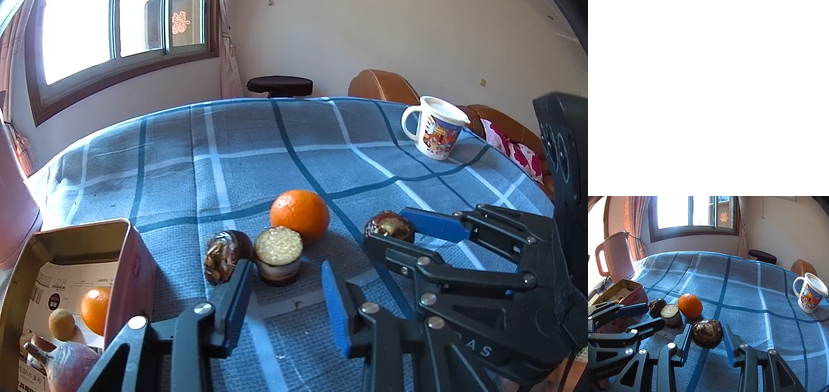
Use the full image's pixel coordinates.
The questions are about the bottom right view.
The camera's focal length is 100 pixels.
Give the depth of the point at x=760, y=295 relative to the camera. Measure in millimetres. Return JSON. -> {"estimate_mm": 241}
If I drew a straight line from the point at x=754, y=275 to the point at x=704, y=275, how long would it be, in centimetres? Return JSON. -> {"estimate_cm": 15.6}
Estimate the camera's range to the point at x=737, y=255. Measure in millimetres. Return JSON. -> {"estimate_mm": 2200}
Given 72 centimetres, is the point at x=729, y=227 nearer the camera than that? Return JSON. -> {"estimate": false}
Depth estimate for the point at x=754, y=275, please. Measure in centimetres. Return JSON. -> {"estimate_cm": 28.6}
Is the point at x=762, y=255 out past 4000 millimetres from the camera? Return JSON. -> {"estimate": false}
